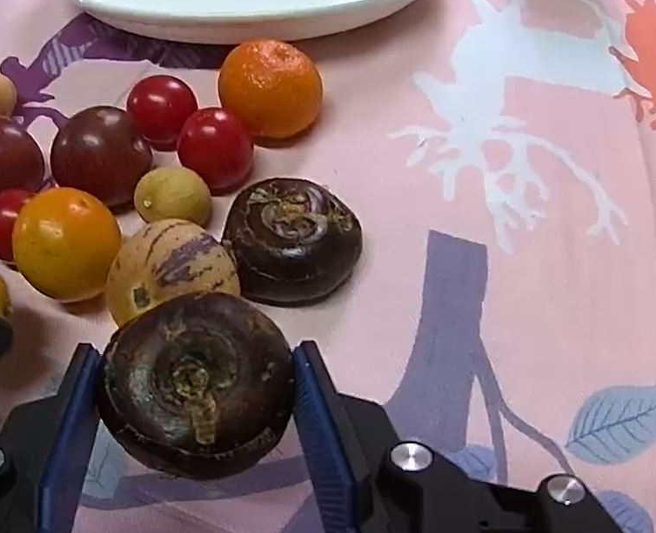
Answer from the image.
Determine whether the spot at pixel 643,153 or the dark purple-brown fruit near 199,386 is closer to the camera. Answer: The dark purple-brown fruit near 199,386.
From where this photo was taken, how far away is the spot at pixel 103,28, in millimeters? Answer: 273 millimeters.
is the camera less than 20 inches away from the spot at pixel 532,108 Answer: Yes.
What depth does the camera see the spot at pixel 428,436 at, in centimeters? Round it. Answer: 16 centimeters.
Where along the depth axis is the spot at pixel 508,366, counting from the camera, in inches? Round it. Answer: 7 inches.
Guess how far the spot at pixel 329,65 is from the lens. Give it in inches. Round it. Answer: 10 inches.
